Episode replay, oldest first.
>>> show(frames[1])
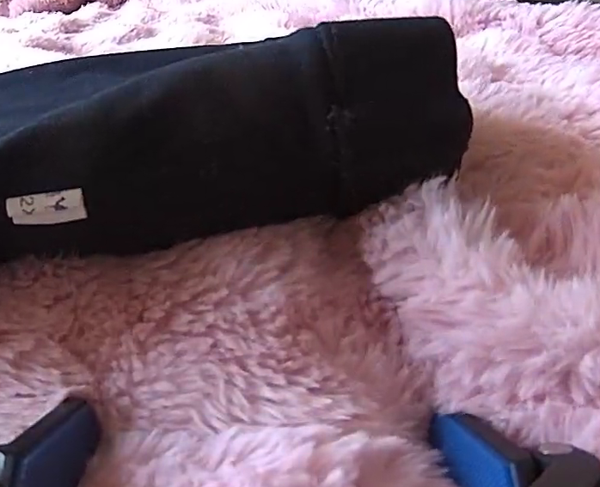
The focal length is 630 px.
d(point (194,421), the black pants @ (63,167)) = 74 mm
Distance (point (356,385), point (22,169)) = 99 mm
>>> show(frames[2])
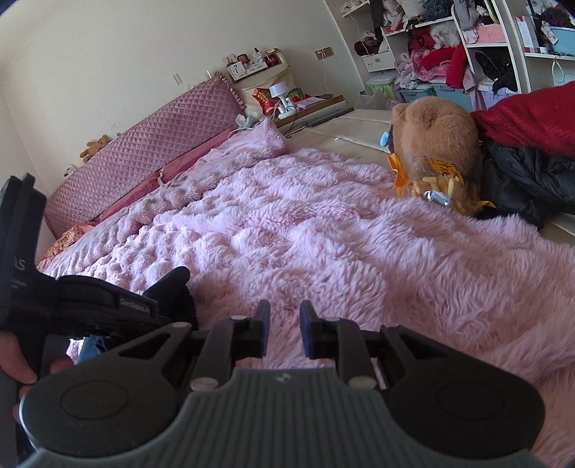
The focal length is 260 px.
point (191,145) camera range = 1755 mm
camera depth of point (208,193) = 743 mm
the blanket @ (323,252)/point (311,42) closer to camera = the blanket @ (323,252)
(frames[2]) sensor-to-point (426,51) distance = 1232 mm
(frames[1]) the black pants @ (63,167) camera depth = 158 mm
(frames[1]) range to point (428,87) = 172 mm
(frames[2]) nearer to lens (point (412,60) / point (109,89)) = point (412,60)
